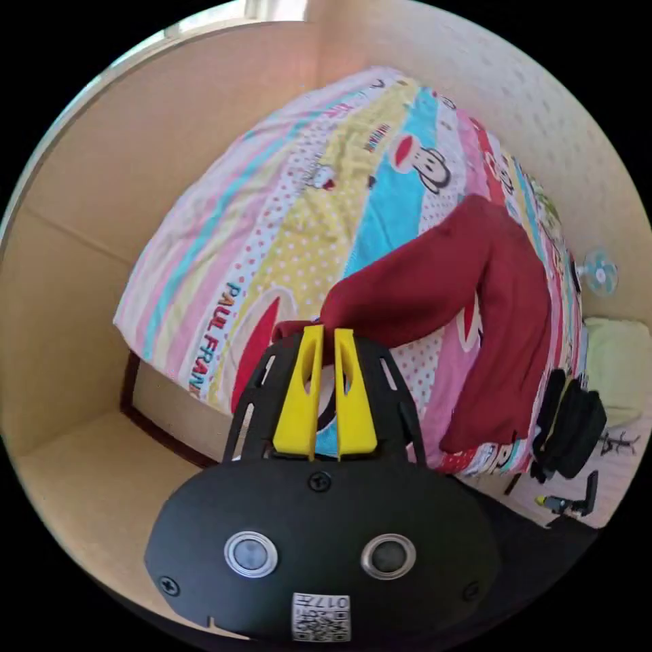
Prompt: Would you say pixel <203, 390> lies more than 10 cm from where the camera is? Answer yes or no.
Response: yes

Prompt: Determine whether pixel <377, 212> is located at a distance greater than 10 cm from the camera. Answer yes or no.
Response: yes

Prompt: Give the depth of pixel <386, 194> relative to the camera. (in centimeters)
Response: It's about 29.0 cm away.

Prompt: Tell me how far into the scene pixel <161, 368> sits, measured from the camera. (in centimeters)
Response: The depth is 21.1 cm.

